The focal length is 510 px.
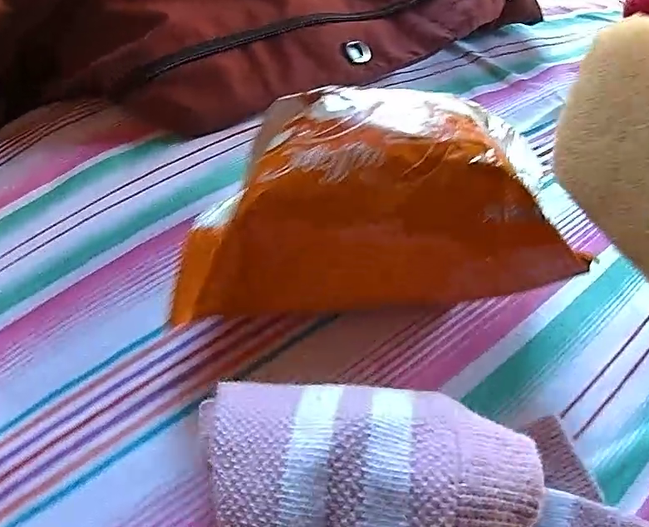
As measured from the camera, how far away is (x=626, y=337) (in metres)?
0.153

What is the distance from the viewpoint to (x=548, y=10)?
36.8cm

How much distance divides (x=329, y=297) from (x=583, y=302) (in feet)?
0.299

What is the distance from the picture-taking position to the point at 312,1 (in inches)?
9.85

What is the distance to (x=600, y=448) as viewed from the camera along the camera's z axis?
127 mm

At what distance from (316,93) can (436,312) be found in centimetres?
7.9

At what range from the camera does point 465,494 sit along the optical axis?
0.074 meters

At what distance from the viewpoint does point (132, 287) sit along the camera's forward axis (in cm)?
16.9

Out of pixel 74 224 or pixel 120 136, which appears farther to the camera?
pixel 120 136

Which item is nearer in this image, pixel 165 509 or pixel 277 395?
pixel 277 395

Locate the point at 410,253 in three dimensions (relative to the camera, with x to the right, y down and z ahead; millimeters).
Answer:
(23, -3, 140)

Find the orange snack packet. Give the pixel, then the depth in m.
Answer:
(372, 219), 0.135 m

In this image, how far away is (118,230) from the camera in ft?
0.616

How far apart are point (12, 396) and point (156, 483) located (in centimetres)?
6.1

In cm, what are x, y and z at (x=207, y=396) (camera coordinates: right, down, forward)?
(-3.4, 3.7, 14.1)

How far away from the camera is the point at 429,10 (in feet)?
0.904

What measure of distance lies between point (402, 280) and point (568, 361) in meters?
0.061

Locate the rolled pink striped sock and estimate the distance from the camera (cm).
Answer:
[381, 493], 7.4 cm

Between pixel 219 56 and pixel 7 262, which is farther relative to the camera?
pixel 219 56
